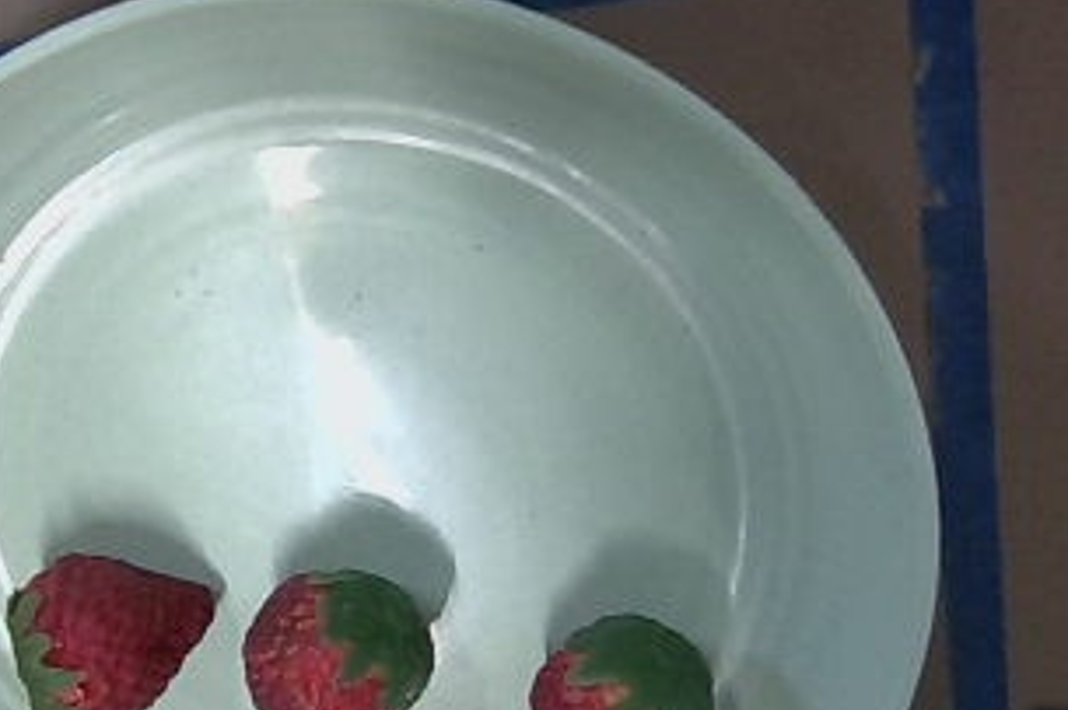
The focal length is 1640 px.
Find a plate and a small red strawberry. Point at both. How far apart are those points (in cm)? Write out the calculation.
Plate: pixel (274, 274), depth ≈ 27.6 cm
Small red strawberry: pixel (103, 624), depth ≈ 28.3 cm
Difference in the image plane ≈ 6.7 cm
Depth difference = 28.3 - 27.6 = 0.7 cm
Distance = √(difference in the image plane² + depth difference²) = √(6.7² + 0.7²) = 6.7 cm
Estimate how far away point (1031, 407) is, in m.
0.276
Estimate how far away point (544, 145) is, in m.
0.256
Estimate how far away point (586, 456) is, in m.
0.282
